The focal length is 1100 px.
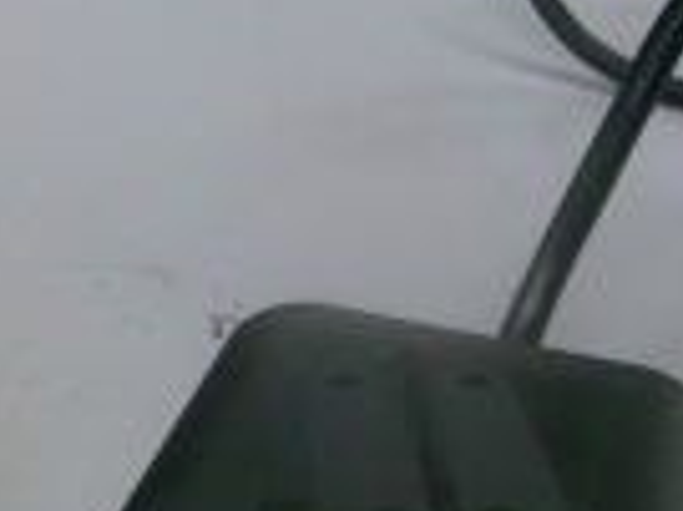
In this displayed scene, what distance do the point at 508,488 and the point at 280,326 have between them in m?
0.057

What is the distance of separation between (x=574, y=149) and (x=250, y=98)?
8.8cm

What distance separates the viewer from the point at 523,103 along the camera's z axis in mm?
303

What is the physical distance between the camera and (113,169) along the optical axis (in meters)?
0.279

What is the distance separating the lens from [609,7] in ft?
1.163

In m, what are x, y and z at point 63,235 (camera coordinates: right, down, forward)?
(-0.065, -0.004, 0.256)

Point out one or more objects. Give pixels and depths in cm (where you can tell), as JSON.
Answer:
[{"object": "box", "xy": [209, 462], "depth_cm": 11.1}, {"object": "cable", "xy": [594, 179]}]

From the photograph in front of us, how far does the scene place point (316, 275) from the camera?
0.793ft

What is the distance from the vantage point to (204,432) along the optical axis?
0.388 ft

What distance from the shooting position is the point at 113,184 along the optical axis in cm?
27.3

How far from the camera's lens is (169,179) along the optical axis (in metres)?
0.275

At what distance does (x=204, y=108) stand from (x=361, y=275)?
8.8 cm

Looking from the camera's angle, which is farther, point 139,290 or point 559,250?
point 139,290

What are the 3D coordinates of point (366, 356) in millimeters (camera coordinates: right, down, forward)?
(2, 10, 111)

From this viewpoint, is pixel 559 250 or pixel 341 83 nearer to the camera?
pixel 559 250

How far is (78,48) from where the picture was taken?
33.5 cm

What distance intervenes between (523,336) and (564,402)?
0.061 metres

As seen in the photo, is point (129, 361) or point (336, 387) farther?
point (129, 361)
